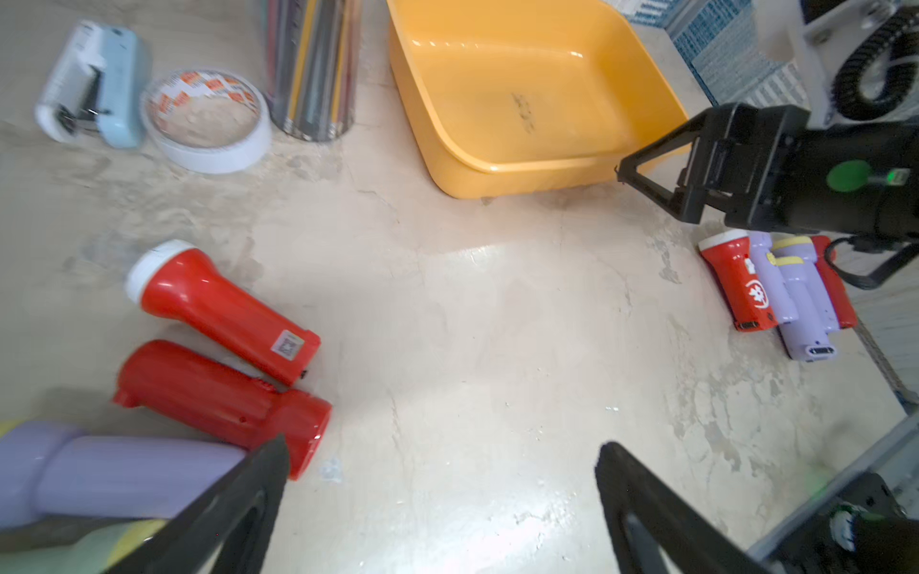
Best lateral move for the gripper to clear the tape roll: right.
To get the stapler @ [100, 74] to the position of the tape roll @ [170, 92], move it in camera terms 39 millimetres right, 3 millimetres down and 20 millimetres forward.
